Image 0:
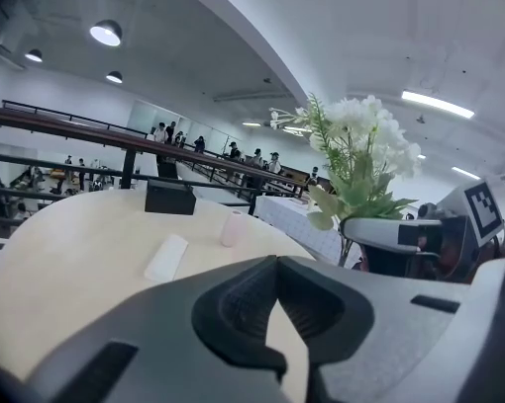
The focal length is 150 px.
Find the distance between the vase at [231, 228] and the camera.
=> ~50.8 centimeters.
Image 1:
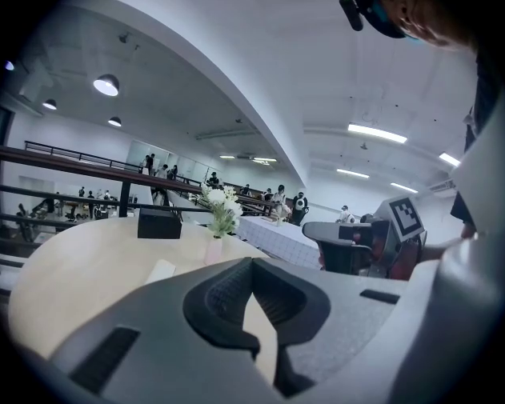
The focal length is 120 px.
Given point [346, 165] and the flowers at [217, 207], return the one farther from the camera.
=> Point [346, 165].
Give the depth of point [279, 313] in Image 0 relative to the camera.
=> ~30.4 centimeters.
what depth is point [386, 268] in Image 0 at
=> ~12.1 centimeters.
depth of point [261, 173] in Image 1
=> ~530.7 centimeters.
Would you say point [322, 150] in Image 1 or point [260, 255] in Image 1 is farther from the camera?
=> Point [322, 150] in Image 1.
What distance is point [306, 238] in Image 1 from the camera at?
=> ~124.1 centimeters.
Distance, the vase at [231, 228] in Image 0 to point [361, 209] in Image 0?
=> ~42.3 centimeters.
